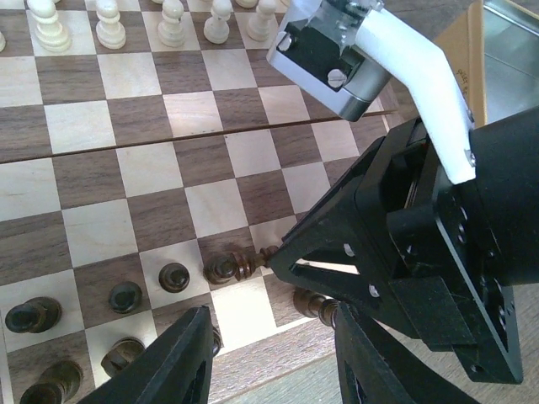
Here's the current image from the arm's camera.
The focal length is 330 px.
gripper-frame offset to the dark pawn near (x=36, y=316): 95 mm to the left, 23 mm down, 28 mm forward
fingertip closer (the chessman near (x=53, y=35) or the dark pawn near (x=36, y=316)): the dark pawn
